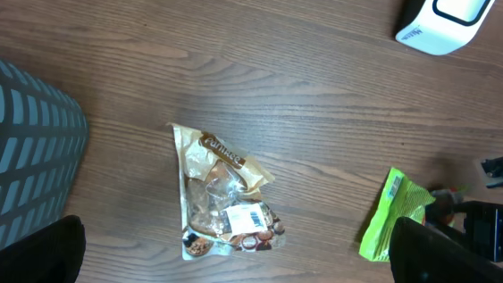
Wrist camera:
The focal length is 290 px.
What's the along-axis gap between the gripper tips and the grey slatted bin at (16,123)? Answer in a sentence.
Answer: The approach depth from the fingertips to the grey slatted bin at (16,123) is about 11.9 centimeters.
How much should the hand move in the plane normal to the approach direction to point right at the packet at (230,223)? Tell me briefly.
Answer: Move 0.4 centimeters to the left and 21.4 centimeters down.
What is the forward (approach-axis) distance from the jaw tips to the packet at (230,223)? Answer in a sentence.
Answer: In the pointing direction, the distance still to close between the jaws and the packet at (230,223) is 22.6 centimeters.
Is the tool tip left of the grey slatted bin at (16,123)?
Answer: No.
